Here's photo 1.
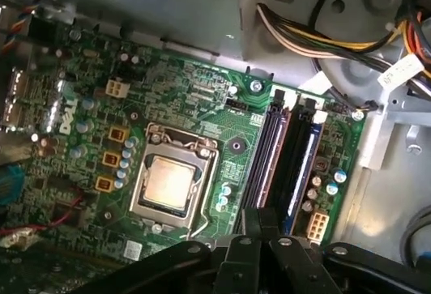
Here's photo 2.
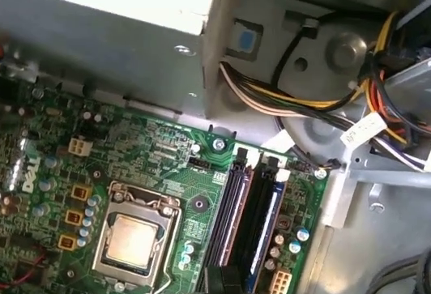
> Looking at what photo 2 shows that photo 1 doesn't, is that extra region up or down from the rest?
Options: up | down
up
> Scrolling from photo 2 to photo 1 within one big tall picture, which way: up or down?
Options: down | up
down
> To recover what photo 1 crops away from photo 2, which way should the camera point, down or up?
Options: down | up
up
